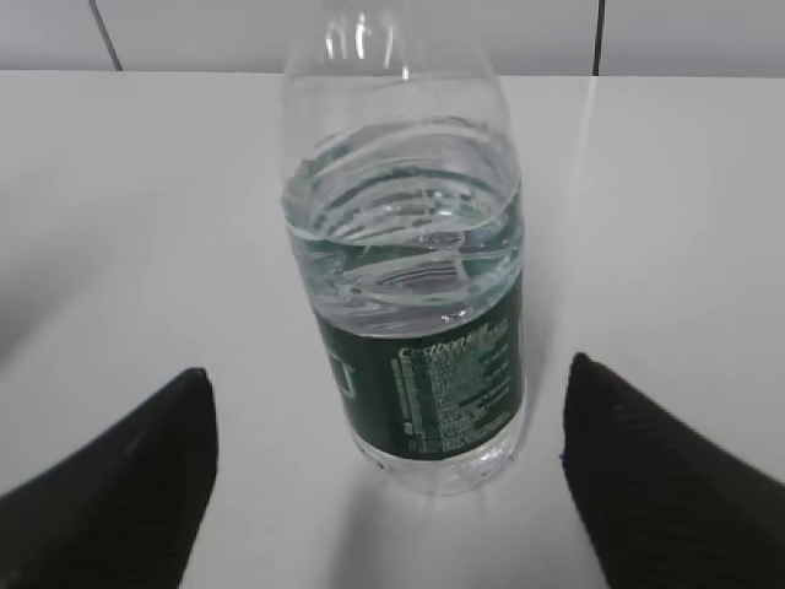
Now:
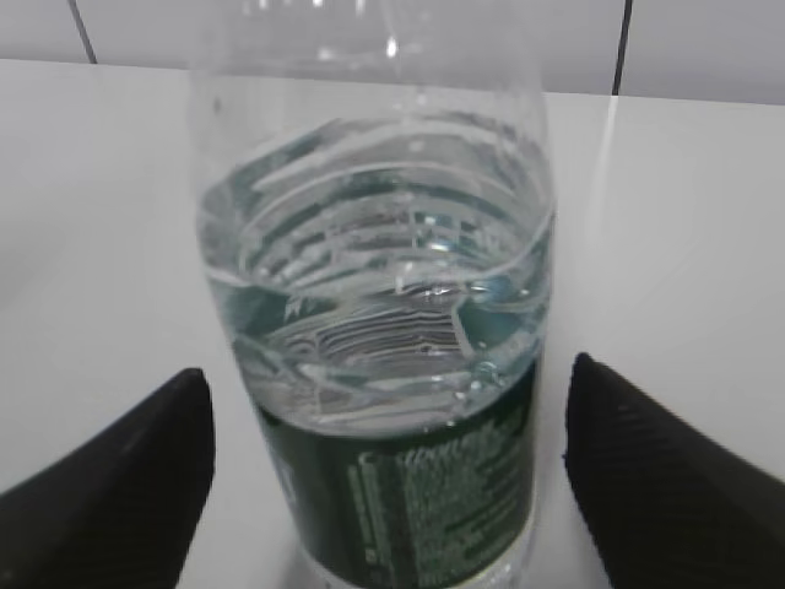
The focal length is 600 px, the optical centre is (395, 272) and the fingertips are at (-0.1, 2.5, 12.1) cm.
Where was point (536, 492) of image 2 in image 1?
[527, 385]
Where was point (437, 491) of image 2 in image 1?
[452, 374]
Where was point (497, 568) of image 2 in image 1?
[499, 440]
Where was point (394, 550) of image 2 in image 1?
[424, 421]
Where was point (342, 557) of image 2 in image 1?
[387, 432]
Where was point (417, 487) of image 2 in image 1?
[438, 371]
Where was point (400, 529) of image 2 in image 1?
[428, 404]
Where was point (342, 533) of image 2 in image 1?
[387, 411]
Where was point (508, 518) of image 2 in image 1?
[503, 400]
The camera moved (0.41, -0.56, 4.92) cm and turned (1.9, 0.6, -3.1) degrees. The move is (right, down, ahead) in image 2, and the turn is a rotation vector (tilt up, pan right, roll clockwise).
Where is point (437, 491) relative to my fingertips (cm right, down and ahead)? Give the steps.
Match in image 1: (452, 374)
Lens distortion: small
With the camera's turn undone = (452, 374) rotated by (-1.9, -0.6, 3.1) degrees = (440, 397)
Parallax in y = 397 − 491 = -94 px
Pixels from centre = 397 − 272 = 125 px
Depth = (focal length × move down − pixels from centre × move ahead) ÷ parallax = (600 × (-0.56) − 125 × 4.92) ÷ (-94) = (-336 − 615) ÷ (-94) = -951 ÷ (-94) = 10.1 cm
Right of the camera = (x − centre x) × depth ÷ focal length = (437 − 395) × 10.1 ÷ 600 = 0.7 cm
Down from the camera = (y − centre y) × depth ÷ focal length = (491 − 272) × 10.1 ÷ 600 = 3.7 cm
Offset = (right, down, depth) − fingertips = (0.7, 3.7, 10.1) − (-0.1, 2.5, 12.1) = (0.8, 1.2, -2.0) cm
Between the fingers? yes
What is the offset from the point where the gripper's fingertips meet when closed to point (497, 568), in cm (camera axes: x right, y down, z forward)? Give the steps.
Match in image 1: (499, 440)
Lens distortion: small
With the camera's turn undone = (499, 440) rotated by (-1.9, -0.6, 3.1) degrees = (484, 467)
Parallax in y = 467 − 568 = -101 px
Pixels from centre = 467 − 272 = 195 px
Depth = (focal length × move down − pixels from centre × move ahead) ÷ parallax = (600 × (-0.56) − 195 × 4.92) ÷ (-101) = (-336 − 959.4) ÷ (-101) = -1295.4 ÷ (-101) = 12.8 cm
Right of the camera = (x − centre x) × depth ÷ focal length = (497 − 395) × 12.8 ÷ 600 = 2.2 cm
Down from the camera = (y − centre y) × depth ÷ focal length = (568 − 272) × 12.8 ÷ 600 = 6.3 cm
Offset = (right, down, depth) − fingertips = (2.2, 6.3, 12.8) − (-0.1, 2.5, 12.1) = (2.3, 3.8, 0.7) cm
Between the fingers? no
